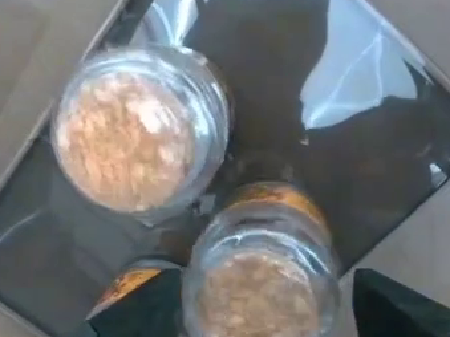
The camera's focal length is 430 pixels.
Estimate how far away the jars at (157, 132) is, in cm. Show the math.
True size ≈ 3.8 cm
Edges: (62, 95), (223, 158)
Size in the image = √((223 - 62)² + (158 - 95)²) = 173 px
Distance from the camera = focal length × true size / size in the image = 430 × 3.8 / 173 = 9.4 cm
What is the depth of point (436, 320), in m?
0.075
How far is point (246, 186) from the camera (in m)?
0.148
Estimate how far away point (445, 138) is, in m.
0.145
